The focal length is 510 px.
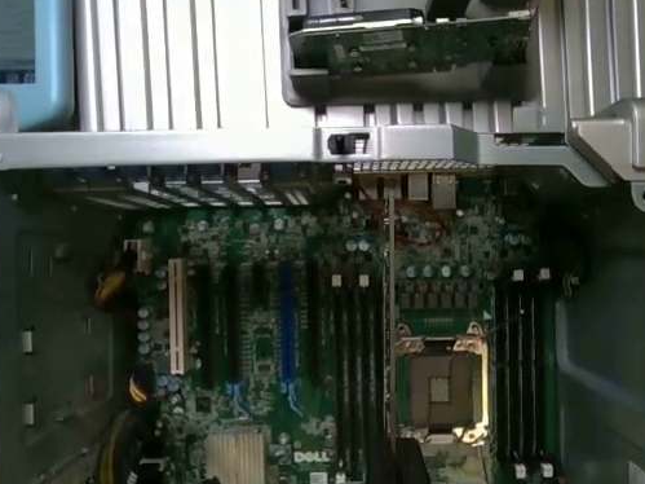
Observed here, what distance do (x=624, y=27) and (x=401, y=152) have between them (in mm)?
299

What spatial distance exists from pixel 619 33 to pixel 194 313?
0.410 m

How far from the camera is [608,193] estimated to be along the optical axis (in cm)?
27.5

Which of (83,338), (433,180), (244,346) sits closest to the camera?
(83,338)

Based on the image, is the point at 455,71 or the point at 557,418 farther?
the point at 455,71

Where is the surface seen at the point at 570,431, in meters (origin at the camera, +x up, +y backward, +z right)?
(-0.140, -0.358, 0.183)

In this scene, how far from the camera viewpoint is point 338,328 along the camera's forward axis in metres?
0.390

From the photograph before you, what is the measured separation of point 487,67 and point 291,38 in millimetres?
166

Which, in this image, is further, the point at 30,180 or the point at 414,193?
the point at 414,193

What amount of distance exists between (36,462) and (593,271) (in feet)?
1.167

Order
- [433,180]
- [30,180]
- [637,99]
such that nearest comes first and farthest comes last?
[637,99] < [30,180] < [433,180]

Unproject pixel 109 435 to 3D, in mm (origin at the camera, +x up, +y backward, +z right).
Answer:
(-118, -312, -130)

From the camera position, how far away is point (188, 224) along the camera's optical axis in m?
0.399

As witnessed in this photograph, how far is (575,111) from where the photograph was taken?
1.333 ft

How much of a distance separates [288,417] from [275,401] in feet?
0.051

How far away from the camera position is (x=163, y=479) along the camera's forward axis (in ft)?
1.280

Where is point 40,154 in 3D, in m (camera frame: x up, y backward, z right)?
(0.041, -0.249, -0.133)

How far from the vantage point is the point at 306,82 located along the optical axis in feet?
1.270

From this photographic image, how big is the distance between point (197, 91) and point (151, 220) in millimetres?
111

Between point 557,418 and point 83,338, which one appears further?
point 557,418

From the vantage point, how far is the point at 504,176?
1.229ft

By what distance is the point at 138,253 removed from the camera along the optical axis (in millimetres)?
376

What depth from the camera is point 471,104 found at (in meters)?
0.411
